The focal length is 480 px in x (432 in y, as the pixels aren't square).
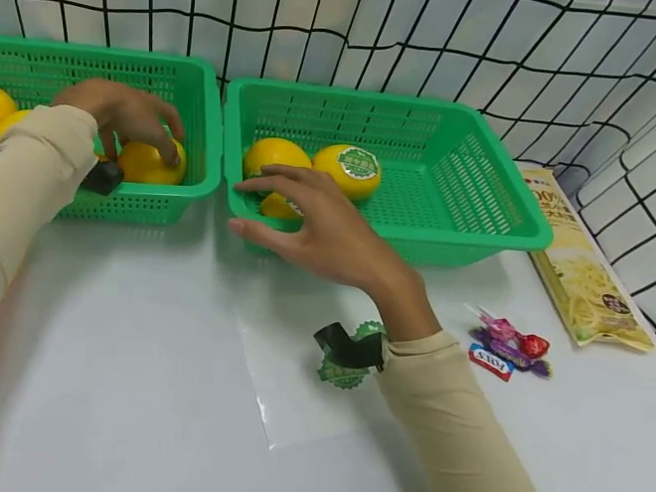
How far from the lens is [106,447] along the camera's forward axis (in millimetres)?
391

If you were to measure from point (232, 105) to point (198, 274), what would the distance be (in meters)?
0.218

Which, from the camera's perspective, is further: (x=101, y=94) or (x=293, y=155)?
(x=293, y=155)

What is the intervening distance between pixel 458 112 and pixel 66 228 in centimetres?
51.9

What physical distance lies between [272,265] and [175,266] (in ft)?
0.359

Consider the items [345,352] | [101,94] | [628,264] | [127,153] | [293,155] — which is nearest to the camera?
[101,94]

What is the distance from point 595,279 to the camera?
651 mm

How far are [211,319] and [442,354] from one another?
0.221 meters

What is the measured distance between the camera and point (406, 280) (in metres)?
0.394

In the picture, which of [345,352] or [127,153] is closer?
[345,352]

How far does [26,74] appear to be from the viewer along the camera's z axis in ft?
1.740

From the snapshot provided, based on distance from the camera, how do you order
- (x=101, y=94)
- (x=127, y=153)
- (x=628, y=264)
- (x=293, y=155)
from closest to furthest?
1. (x=101, y=94)
2. (x=127, y=153)
3. (x=293, y=155)
4. (x=628, y=264)

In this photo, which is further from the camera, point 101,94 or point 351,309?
point 351,309

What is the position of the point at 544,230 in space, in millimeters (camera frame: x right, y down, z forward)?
(223, -20, 561)

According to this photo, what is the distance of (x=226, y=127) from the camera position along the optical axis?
515mm

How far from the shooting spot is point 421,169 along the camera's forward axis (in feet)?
2.376

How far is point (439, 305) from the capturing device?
606 mm

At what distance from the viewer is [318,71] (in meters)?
0.632

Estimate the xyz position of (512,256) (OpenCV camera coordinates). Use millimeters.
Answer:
(231, 13, 680)

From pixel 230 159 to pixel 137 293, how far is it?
18.1 centimetres

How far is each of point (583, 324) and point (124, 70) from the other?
2.067 ft

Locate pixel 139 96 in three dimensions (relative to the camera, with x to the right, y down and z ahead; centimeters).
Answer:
(-16.5, -14.6, 39.6)

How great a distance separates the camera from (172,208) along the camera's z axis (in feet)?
1.647
